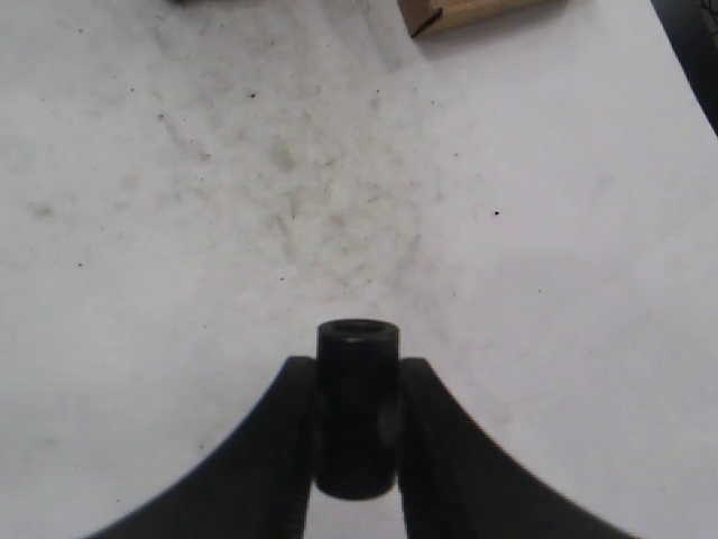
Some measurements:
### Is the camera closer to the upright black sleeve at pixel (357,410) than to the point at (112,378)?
yes

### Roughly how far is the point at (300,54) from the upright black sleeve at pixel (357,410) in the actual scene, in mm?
289 mm

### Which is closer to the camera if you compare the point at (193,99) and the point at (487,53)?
the point at (193,99)

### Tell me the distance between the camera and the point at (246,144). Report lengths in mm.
333 mm

